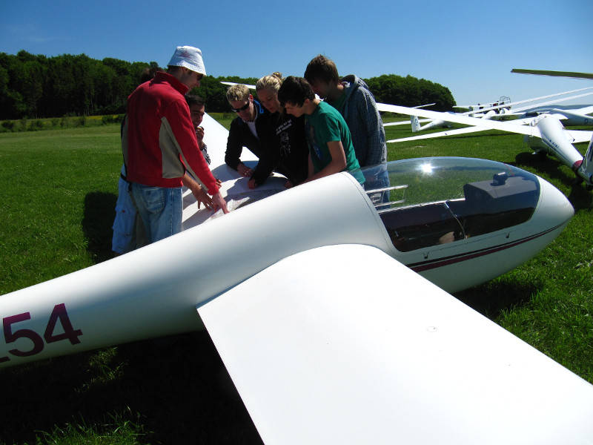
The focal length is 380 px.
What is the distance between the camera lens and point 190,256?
2.49m

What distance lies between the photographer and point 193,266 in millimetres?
2463

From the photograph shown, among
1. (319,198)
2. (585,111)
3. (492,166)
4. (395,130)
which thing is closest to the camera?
(319,198)

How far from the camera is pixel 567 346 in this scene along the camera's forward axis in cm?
302

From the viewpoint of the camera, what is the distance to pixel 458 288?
3242mm

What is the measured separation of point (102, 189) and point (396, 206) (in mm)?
7909

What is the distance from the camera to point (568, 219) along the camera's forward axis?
11.0 ft

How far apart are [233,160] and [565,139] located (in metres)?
9.03

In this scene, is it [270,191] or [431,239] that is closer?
[431,239]

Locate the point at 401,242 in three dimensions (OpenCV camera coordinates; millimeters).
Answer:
(788, 153, 2867)

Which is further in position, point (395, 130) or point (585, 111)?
point (395, 130)

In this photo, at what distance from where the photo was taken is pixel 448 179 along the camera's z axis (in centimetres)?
325

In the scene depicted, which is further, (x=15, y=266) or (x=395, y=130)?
(x=395, y=130)

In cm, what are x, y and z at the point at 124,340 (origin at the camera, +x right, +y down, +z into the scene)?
(-114, 78, 253)

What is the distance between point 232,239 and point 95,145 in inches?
781

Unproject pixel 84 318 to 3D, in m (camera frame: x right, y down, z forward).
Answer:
(-1.31, 0.59, 2.36)

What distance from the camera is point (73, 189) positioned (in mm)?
8836

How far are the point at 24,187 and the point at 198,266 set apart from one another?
9.02 m

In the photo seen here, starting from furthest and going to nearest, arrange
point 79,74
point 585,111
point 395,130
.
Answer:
point 79,74 → point 395,130 → point 585,111

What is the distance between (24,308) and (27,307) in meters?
0.02

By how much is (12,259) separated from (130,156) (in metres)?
3.41

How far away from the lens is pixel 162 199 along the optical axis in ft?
10.2

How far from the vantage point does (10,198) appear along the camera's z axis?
324 inches
